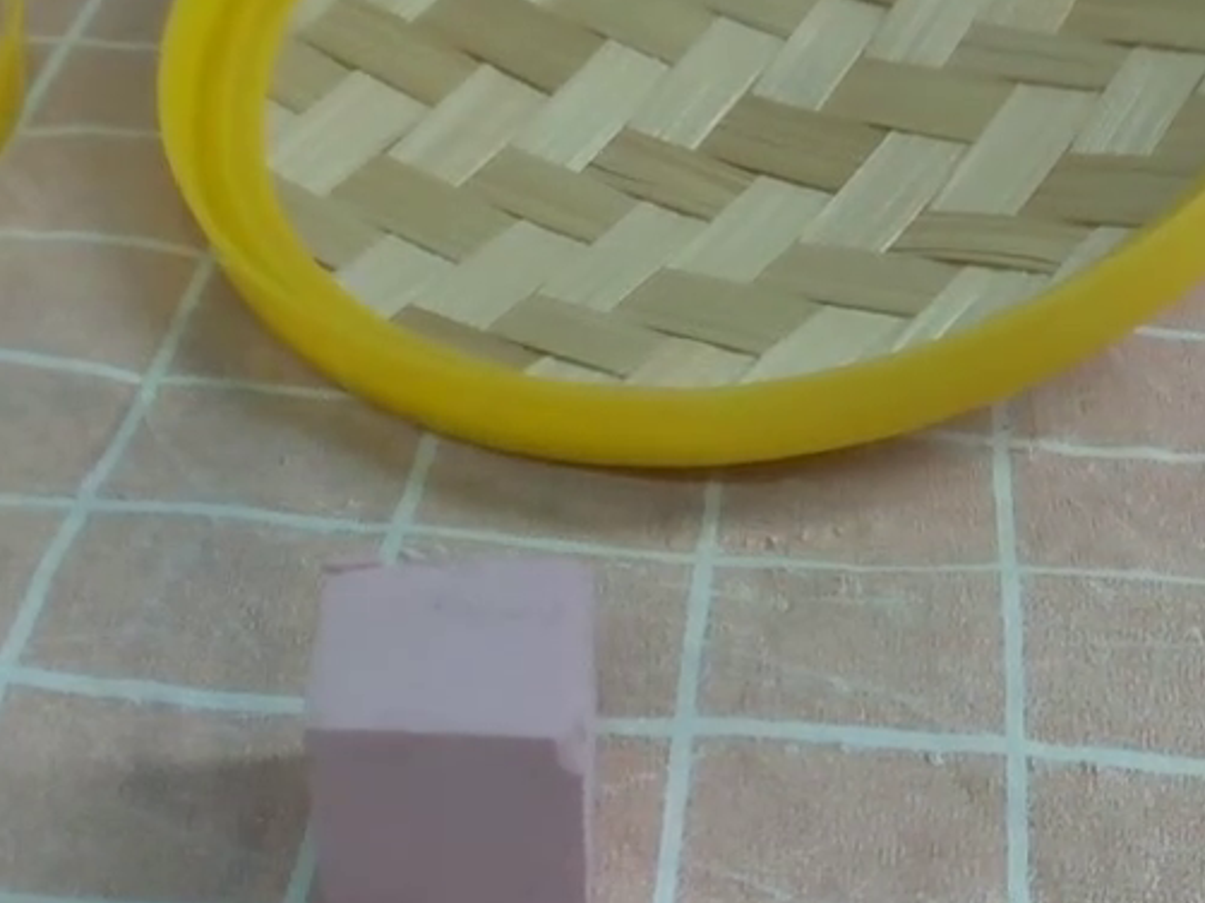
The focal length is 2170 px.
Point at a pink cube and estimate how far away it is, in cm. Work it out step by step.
Position in the image: (457, 676)
Edge pixels: (308, 745), (594, 745)
Size in pixels = 594 - 308 = 286 px
Real size ~ 3.4 cm
Depth = focal length * real size / size in pixels = 2170 * 3.4 / 286 = 25.8 cm
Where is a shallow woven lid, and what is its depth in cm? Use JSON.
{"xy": [733, 104], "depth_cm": 41.3}
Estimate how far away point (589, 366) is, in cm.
36.6
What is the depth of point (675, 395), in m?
0.344
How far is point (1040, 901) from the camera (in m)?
0.292
